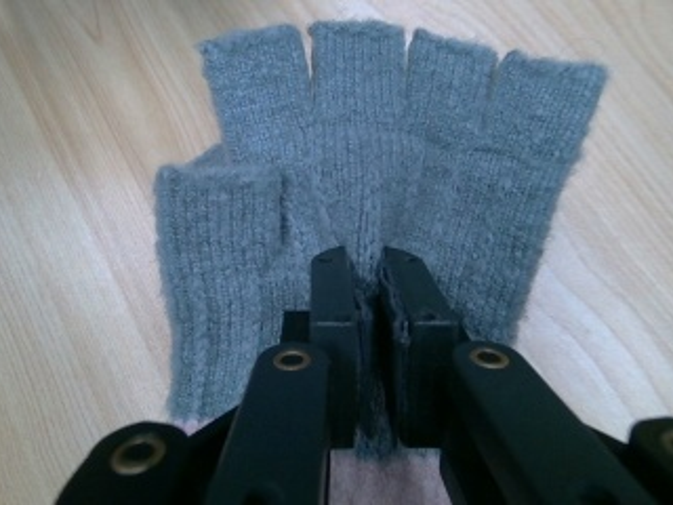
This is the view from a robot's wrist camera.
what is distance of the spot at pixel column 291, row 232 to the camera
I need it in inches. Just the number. 4.7
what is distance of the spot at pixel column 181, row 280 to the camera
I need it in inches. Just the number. 4.7
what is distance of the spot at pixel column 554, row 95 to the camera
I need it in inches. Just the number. 4.4
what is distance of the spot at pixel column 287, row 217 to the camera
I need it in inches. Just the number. 4.7
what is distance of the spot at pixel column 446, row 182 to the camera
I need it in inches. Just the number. 4.8
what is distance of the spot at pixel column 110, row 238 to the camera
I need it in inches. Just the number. 7.5
